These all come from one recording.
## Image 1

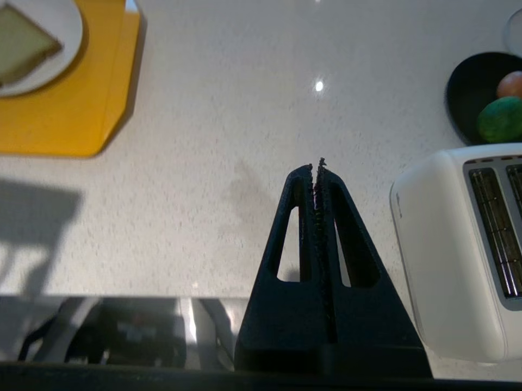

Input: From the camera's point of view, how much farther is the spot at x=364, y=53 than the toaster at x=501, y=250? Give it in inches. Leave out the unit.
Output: 9.6
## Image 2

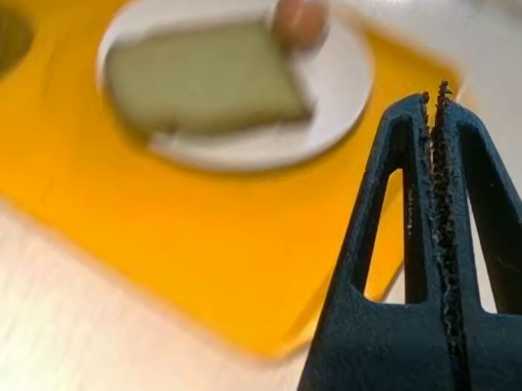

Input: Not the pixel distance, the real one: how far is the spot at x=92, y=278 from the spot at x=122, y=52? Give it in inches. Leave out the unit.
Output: 6.5
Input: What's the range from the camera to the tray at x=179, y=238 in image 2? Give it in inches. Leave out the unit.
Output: 16.7
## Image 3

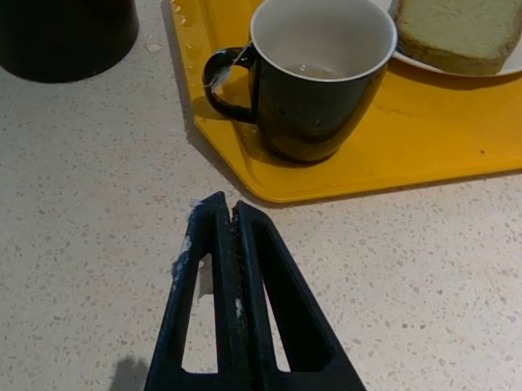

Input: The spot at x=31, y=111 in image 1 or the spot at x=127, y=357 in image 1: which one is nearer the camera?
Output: spot at x=127, y=357 in image 1
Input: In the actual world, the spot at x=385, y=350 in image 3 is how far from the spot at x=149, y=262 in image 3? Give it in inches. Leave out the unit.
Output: 6.3
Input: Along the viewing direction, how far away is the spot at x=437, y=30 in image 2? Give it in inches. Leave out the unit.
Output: 22.3
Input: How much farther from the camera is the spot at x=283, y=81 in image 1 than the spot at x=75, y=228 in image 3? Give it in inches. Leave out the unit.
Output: 8.2
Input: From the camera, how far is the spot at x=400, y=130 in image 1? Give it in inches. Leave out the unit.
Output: 21.3
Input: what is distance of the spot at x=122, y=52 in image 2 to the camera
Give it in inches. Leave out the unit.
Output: 18.4
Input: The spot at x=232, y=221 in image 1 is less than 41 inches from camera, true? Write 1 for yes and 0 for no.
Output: 1
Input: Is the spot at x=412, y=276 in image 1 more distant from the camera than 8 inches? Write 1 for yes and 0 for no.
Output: 1
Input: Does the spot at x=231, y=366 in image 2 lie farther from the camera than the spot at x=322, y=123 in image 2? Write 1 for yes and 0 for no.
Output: 0
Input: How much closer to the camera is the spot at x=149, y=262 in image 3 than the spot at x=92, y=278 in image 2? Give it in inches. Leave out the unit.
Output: 2.5
